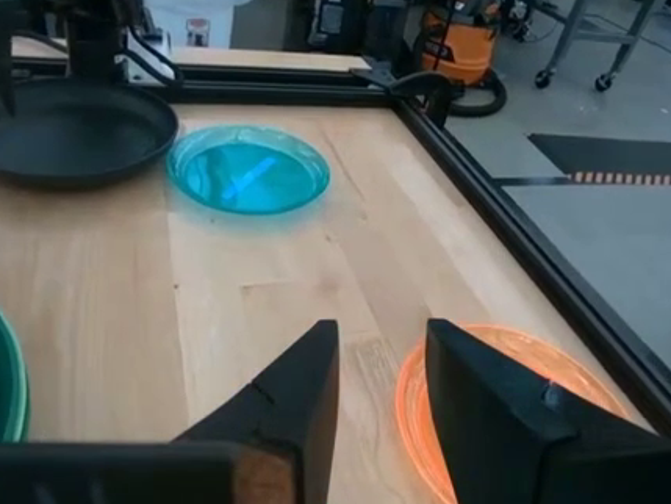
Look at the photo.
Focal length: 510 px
Check which of the spot at (341, 187) and the spot at (595, 57) is farther from the camera. spot at (595, 57)
distance camera the spot at (610, 86)
Report lengths in feet. 12
What is the true 3D distance from the spot at (653, 363) to the spot at (563, 90), in feet? 11
Tell me how far into the scene the spot at (563, 90) sits, measured from the camera. Report lengths in feet. 11
Let me check the distance from the spot at (607, 403) to the spot at (627, 144). Report lengths in feet. 10
Along the viewing direction, how far away is the spot at (627, 144), in feet? 9
Report the point-to-point distance between the spot at (341, 187) and the spot at (595, 57). Report lengths in feet. 14
